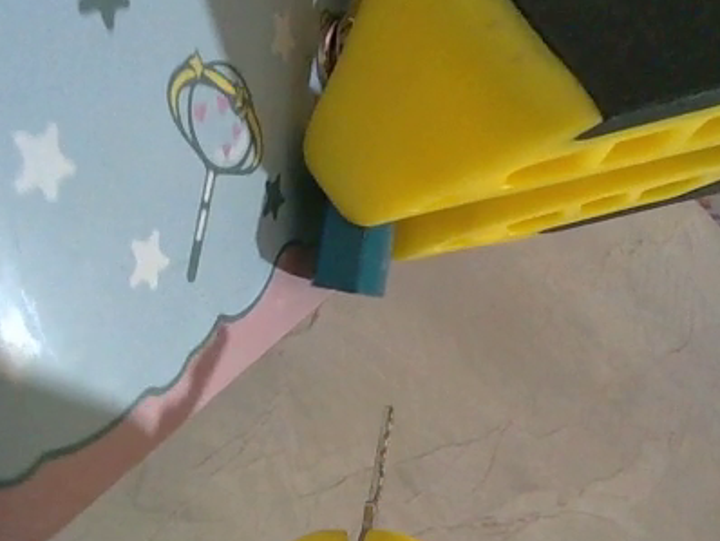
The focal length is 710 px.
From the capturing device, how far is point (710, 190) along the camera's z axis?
13.4cm

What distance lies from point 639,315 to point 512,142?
343mm

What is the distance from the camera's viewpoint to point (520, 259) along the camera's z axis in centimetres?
35.8

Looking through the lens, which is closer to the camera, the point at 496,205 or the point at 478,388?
the point at 496,205

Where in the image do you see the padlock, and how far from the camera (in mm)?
(353, 254), 106 mm

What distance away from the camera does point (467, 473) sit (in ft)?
0.802

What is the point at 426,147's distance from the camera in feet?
0.300

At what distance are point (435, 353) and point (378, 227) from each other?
175 millimetres

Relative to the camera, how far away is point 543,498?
0.258m

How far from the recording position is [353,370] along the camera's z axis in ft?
0.804

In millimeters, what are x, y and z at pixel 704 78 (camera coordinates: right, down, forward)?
(37, -21, 78)

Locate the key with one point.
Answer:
(378, 465)

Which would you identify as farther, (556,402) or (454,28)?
(556,402)

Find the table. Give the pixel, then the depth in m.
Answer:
(596, 413), 0.313 m

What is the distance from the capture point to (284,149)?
4.30 inches

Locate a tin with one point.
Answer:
(0, 198)

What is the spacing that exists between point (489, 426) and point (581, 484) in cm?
4.7

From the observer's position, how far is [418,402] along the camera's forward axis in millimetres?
252

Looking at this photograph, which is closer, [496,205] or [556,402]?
[496,205]

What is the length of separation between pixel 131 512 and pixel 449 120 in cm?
13.2

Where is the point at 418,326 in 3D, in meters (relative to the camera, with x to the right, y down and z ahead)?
(0.023, 0.022, 0.280)
